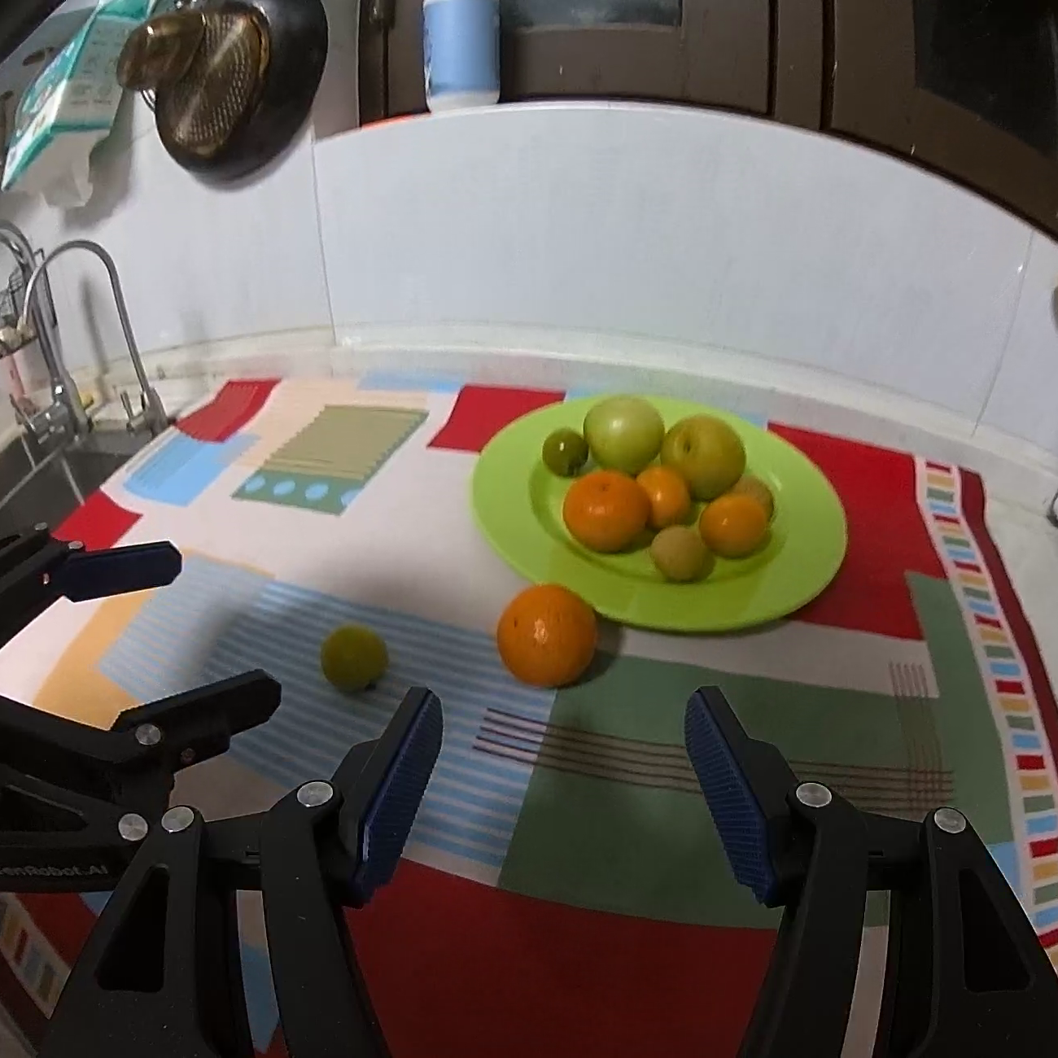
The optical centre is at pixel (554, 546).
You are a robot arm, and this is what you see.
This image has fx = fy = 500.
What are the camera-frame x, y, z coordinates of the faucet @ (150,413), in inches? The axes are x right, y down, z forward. (-17.5, -6.2, 15.3)
